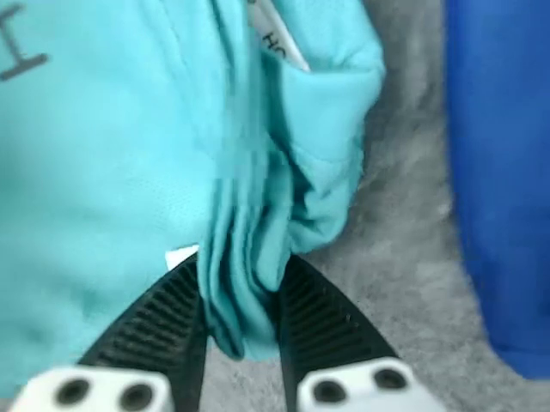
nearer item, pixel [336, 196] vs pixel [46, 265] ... pixel [336, 196]
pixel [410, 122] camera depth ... 119 mm
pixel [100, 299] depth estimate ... 140 mm
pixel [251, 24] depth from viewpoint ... 106 mm
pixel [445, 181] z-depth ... 122 mm
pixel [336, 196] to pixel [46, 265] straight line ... 104 mm
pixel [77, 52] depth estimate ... 121 mm
